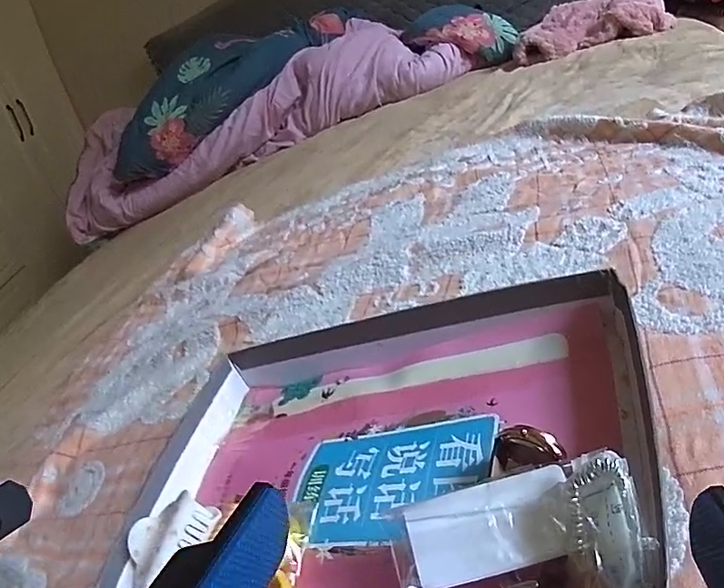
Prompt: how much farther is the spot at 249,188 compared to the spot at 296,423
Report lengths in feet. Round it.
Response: Approximately 3 ft

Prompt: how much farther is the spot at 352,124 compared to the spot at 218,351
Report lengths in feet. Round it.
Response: Approximately 3 ft

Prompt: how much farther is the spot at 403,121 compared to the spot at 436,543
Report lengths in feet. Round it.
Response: Approximately 3 ft

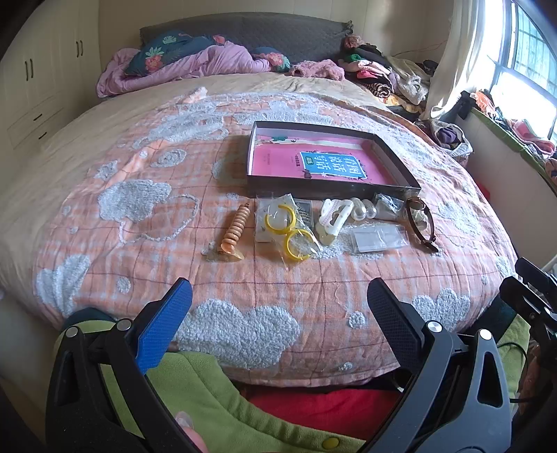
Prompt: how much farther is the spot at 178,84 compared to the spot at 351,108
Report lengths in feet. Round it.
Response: Approximately 1 ft

